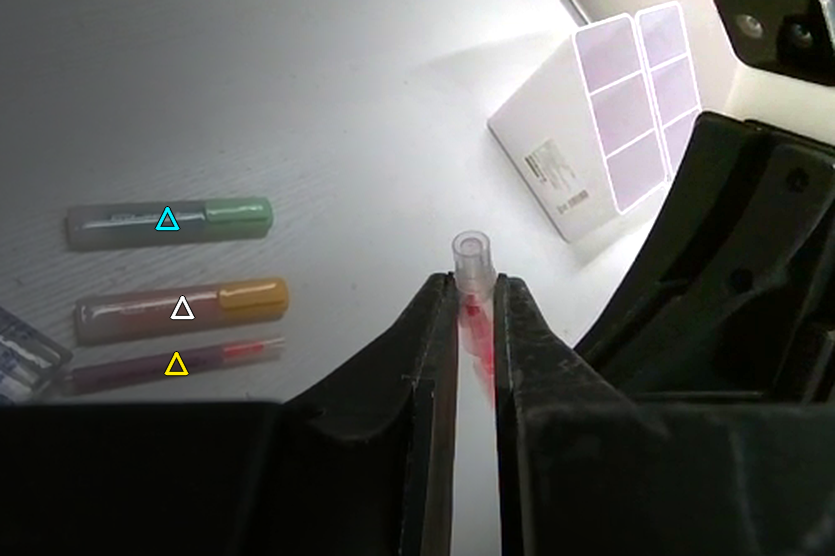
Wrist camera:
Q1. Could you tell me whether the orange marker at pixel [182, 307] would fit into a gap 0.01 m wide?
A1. No

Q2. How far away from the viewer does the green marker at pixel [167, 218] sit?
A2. Around 0.396 m

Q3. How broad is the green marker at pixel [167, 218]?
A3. Around 0.026 m

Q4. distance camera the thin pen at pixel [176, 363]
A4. Around 0.370 m

